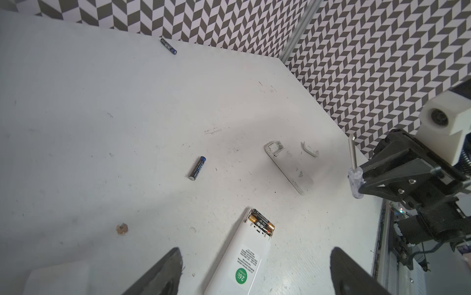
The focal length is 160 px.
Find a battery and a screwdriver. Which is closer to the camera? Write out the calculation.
Battery: pixel (195, 172), depth ≈ 25.7 cm
Screwdriver: pixel (355, 171), depth ≈ 21.7 cm
Depths: 21.7 < 25.7
Answer: screwdriver
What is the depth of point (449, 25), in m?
0.504
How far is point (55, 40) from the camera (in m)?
0.275
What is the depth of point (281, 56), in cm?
81.5
